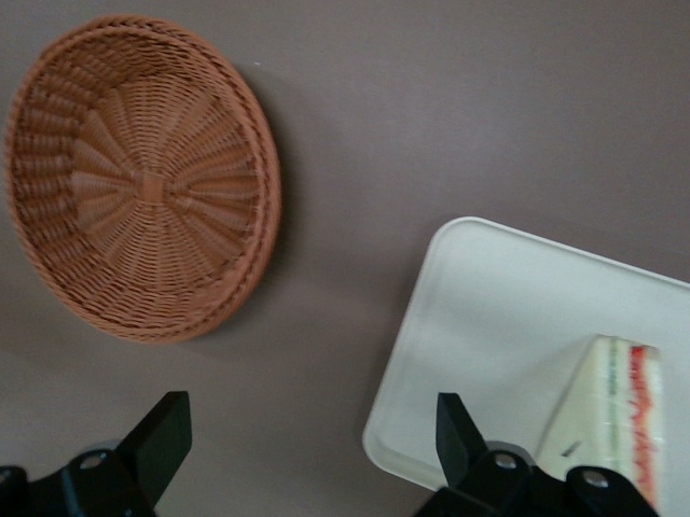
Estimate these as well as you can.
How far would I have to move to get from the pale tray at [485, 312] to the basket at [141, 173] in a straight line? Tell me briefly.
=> Best guess: 362 millimetres.
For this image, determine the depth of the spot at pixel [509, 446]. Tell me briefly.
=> It's roughly 395 millimetres from the lens.
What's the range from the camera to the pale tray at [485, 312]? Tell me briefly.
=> I'd estimate 381 millimetres.
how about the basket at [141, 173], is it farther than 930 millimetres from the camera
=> no
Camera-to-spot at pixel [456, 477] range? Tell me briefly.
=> Roughly 118 millimetres.
